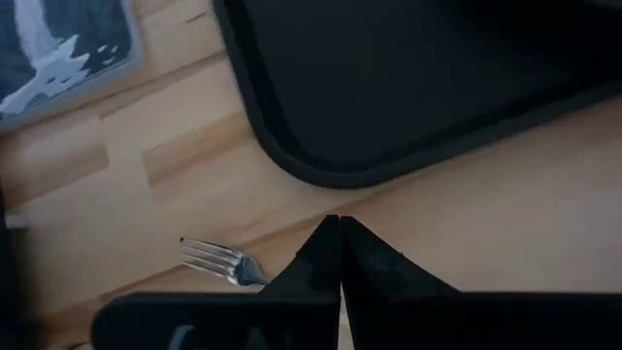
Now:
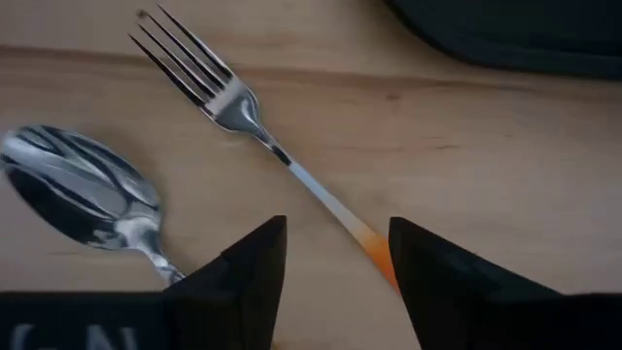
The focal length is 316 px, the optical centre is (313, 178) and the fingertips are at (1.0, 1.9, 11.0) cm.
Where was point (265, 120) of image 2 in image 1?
[265, 270]
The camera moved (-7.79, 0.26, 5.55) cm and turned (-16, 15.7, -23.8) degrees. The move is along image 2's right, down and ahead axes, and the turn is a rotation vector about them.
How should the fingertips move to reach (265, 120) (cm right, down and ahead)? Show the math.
Match in image 1: (265, 270)
Lens distortion: small
With the camera's turn undone = (265, 270) rotated by (16, -15.7, 23.8) degrees = (157, 138)
Shift in x = 157 − 265 = -108 px
Pixels from centre = 157 − 313 = -156 px
Depth = (focal length × move right − pixels from centre × move ahead) / shift = (316 × (-7.79) − (-156) × 5.55) / (-108) = (-2461.64 − (-865.8)) / (-108) = -1595.84 / (-108) = 14.8 cm
Right of the camera = (x − centre x) × depth / focal length = (265 − 313) × 14.8 / 316 = -2.2 cm
Down from the camera = (y − centre y) × depth / focal length = (120 − 178) × 14.8 / 316 = -2.7 cm
From the fingertips = (right, down, depth) − fingertips = (-2.2, -2.7, 14.8) − (1.0, 1.9, 11.0) = (-3.2, -4.6, 3.8) cm
Would the fingertips close on that exact spot? no
